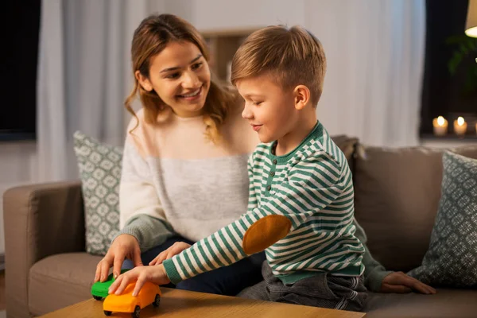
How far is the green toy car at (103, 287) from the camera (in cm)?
128.2
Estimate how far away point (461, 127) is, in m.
3.529
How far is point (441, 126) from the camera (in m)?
3.592
